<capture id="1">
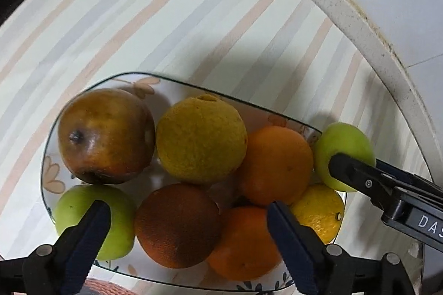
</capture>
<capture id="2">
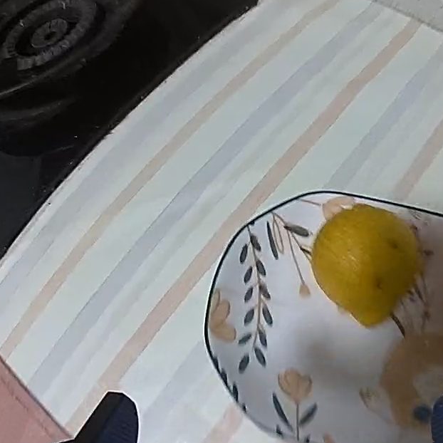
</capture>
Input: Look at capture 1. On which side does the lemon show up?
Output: right
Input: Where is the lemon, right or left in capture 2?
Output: right
